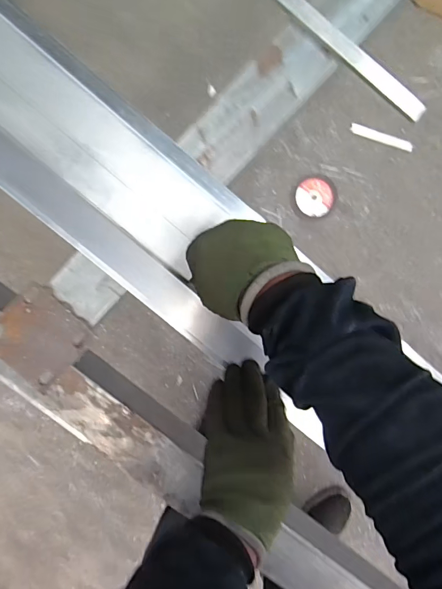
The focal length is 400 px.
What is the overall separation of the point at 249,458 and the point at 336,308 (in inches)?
7.85

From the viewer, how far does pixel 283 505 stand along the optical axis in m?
0.399

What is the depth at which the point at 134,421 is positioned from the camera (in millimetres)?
539

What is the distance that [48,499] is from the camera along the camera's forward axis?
1.060m

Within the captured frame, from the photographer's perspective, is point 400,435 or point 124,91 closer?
point 400,435

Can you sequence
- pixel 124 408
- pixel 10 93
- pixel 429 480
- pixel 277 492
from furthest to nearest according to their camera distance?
pixel 124 408 → pixel 10 93 → pixel 277 492 → pixel 429 480

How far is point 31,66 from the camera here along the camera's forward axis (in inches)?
17.60

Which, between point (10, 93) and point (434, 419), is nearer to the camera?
point (434, 419)

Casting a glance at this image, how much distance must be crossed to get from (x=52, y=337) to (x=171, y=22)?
0.774 meters

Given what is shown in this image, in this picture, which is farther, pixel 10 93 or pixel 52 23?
pixel 52 23

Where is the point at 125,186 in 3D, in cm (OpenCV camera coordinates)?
(-11.1, -12.6, 47.2)

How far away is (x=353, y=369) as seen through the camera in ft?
0.886

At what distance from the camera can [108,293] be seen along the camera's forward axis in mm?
514

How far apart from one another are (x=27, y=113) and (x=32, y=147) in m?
0.037

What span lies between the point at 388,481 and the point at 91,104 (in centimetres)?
45.9

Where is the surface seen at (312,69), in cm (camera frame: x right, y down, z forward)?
(11.0, -26.9, 48.4)

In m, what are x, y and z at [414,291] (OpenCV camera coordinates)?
(0.479, -0.007, 1.001)

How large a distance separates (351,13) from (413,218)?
23.76 inches

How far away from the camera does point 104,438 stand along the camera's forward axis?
54.1 cm

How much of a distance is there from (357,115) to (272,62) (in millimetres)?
531

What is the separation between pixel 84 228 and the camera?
474mm

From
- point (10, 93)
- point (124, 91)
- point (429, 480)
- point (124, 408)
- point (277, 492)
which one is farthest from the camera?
point (124, 91)

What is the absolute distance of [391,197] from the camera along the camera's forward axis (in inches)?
38.00
